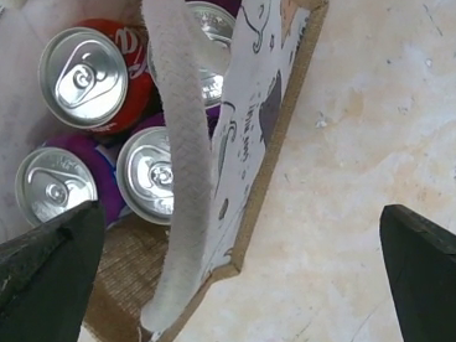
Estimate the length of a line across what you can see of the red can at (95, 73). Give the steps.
Actual span ≈ 6.2 cm
Edges: (88, 20), (103, 133)
Span in the image = sqrt((103 - 88)^2 + (133 - 20)^2) = 114 px
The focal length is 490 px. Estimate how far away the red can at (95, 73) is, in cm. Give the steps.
Depth = focal length * actual span / span in the image = 490 * 6.2 / 114 = 26.6 cm
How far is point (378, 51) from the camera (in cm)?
33.7
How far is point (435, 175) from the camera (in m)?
0.342
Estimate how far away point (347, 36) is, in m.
0.340
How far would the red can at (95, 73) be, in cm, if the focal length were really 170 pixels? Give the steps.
Depth = focal length * actual span / span in the image = 170 * 6.2 / 114 = 9.2 cm
